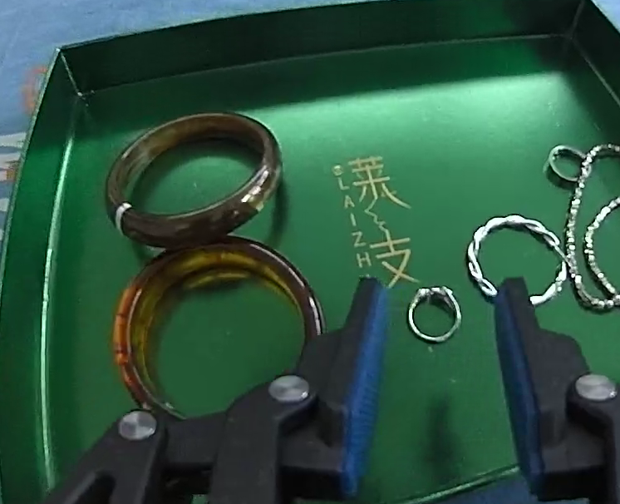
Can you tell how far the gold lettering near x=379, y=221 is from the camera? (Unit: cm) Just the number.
20.4
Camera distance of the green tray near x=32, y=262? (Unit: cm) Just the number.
18.8
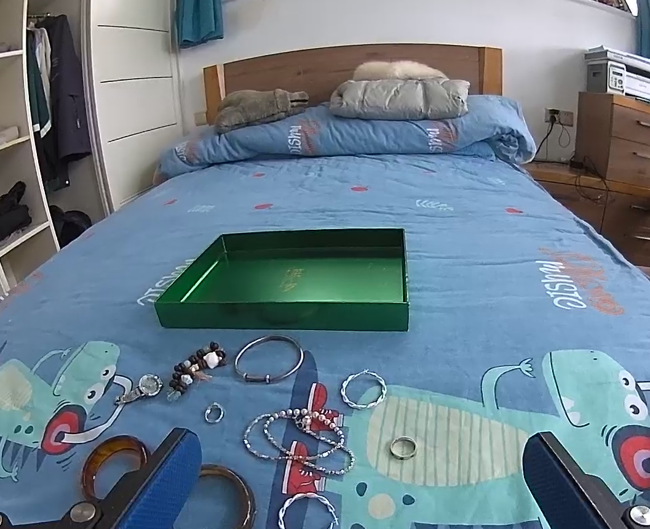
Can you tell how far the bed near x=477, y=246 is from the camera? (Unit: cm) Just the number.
58.3
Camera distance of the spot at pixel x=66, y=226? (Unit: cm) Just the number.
146.2
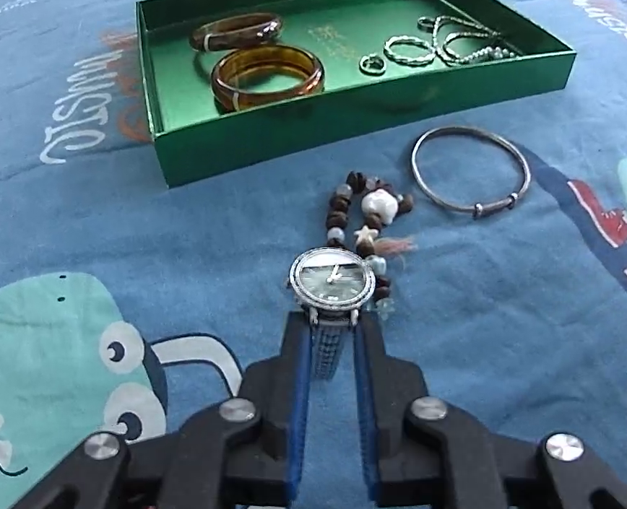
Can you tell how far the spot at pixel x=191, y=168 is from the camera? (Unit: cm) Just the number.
22.3
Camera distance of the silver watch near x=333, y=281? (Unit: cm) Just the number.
12.2
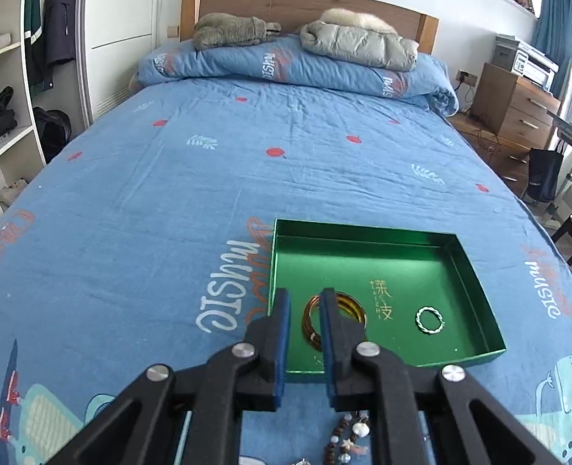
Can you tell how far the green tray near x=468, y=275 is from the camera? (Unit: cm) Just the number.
35.6
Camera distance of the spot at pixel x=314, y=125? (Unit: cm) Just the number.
76.9
